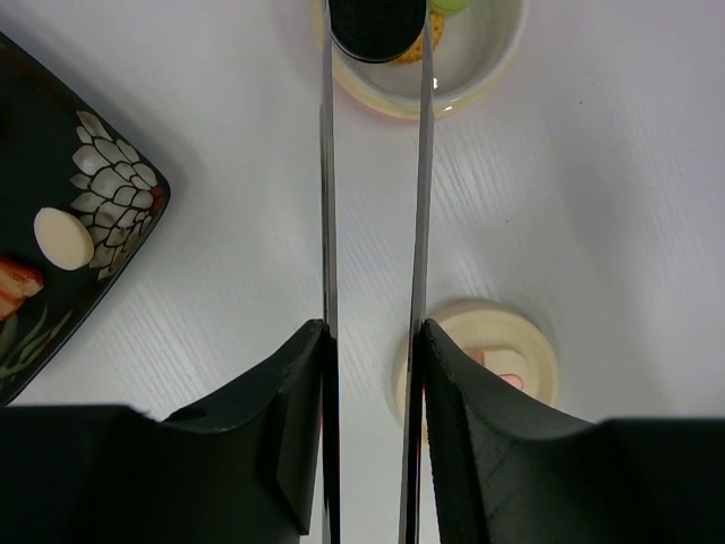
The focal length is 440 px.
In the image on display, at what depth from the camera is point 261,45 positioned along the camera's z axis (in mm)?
269

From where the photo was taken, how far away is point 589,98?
0.289m

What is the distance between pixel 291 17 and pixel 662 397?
1.230 feet

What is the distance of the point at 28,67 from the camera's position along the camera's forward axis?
0.239 m

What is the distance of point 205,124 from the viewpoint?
0.274 meters

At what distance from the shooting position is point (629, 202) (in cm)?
30.4

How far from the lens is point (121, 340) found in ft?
0.969

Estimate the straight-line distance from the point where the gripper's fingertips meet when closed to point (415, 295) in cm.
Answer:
15.6

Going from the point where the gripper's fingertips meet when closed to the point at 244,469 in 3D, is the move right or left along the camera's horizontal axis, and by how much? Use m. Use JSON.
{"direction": "left", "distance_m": 0.017}

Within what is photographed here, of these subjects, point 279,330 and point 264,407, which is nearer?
point 264,407

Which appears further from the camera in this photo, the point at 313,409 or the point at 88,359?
the point at 88,359

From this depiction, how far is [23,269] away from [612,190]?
0.383 meters

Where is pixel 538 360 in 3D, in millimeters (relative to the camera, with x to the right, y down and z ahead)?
(117, 61, 304)

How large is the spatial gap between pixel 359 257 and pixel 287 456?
219 millimetres

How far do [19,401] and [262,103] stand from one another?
259 millimetres

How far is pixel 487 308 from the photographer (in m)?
0.294

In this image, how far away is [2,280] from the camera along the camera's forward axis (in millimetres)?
264

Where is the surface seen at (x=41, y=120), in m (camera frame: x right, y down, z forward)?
(-0.191, -0.089, 0.255)

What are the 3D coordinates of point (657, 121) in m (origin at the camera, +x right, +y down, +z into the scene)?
(0.195, -0.102, 0.295)

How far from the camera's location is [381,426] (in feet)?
1.052

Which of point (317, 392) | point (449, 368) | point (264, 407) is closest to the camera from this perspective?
point (264, 407)

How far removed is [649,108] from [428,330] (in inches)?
10.47

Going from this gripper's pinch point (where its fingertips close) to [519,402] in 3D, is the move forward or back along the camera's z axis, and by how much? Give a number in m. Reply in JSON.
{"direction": "back", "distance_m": 0.069}

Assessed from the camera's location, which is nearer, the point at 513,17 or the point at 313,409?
the point at 313,409

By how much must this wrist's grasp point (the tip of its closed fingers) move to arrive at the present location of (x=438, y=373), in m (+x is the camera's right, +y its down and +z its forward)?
(0.016, 0.005, -0.044)

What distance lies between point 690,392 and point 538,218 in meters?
0.187

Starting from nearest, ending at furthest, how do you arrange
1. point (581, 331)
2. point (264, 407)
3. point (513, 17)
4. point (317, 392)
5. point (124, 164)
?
point (264, 407), point (317, 392), point (513, 17), point (124, 164), point (581, 331)
